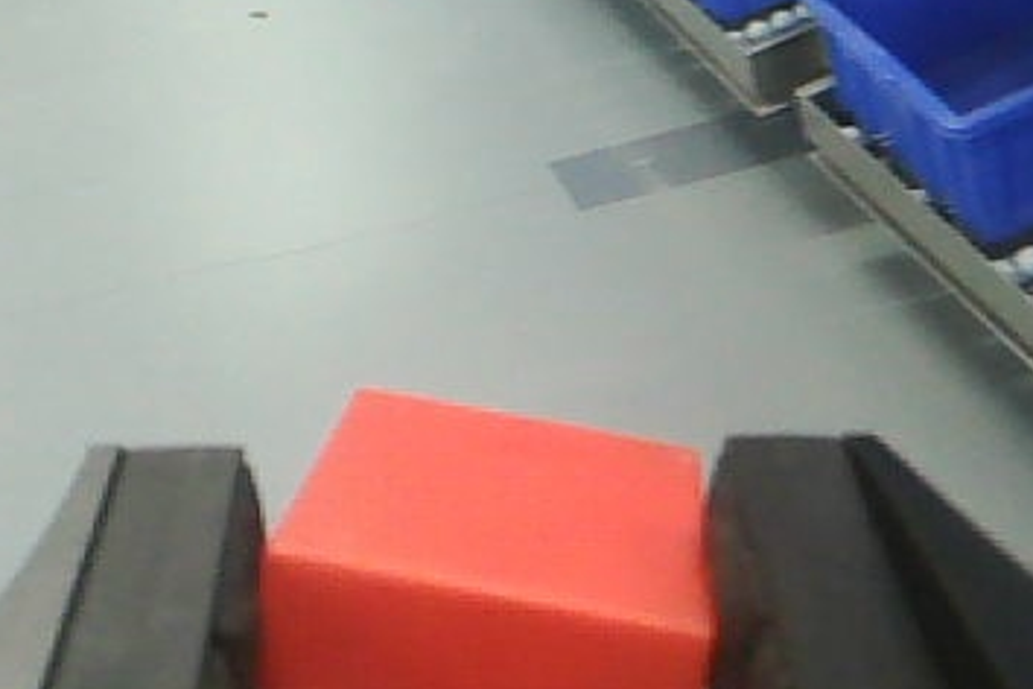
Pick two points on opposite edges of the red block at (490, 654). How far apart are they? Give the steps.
True size ≈ 3.3 cm
Endpoints: (265, 640), (704, 669)
Size in the image = √((704 - 265)² + (669 - 640)²) = 440 px
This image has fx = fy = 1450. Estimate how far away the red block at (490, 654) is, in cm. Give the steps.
Depth = focal length × true size / size in the image = 1450 × 3.3 / 440 = 10.9 cm
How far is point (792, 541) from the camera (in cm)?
10.4
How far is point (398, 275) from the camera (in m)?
1.827
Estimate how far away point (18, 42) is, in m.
2.520
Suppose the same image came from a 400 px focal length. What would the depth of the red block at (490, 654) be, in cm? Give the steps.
Depth = focal length × true size / size in the image = 400 × 3.3 / 440 = 3.0 cm
